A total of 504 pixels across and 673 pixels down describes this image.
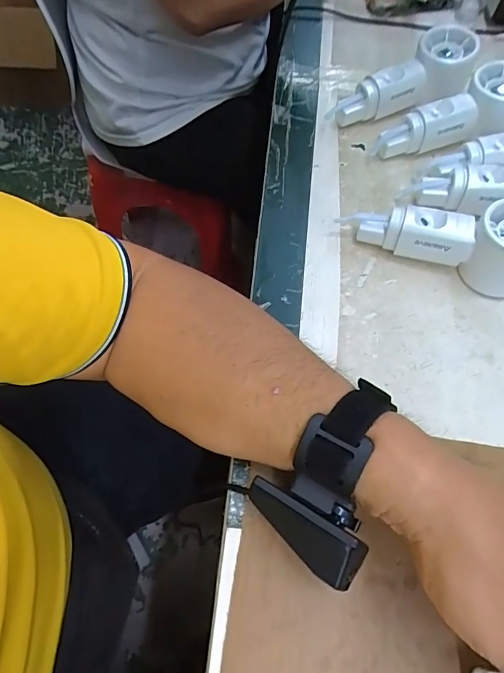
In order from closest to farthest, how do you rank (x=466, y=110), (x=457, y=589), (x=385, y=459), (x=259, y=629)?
(x=457, y=589) < (x=385, y=459) < (x=259, y=629) < (x=466, y=110)

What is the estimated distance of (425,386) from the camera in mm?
312

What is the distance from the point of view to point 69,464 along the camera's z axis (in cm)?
43.0

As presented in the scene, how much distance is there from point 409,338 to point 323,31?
41.4 centimetres

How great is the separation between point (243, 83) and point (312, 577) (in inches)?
26.77

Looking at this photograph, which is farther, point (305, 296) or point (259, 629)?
point (305, 296)

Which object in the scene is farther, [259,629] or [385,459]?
[259,629]

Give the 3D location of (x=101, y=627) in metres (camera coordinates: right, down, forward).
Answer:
(-0.126, 0.244, 0.345)

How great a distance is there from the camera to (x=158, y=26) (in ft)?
1.729

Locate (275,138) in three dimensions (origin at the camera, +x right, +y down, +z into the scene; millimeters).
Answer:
(24, -206, 427)

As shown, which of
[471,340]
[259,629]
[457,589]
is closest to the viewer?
[457,589]

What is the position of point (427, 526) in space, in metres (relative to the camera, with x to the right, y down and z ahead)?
(0.079, 0.085, 0.184)

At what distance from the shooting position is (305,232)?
37.1 cm

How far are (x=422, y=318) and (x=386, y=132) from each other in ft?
0.627

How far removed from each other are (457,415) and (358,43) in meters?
0.469

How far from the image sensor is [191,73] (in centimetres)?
59.1

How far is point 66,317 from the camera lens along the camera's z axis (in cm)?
23.4

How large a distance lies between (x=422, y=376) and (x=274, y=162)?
0.824 ft

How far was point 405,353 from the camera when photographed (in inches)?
12.70

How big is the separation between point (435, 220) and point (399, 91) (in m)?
0.173

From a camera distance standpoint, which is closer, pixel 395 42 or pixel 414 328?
pixel 414 328

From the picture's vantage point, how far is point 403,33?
20.62 inches

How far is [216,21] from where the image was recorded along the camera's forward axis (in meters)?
0.520
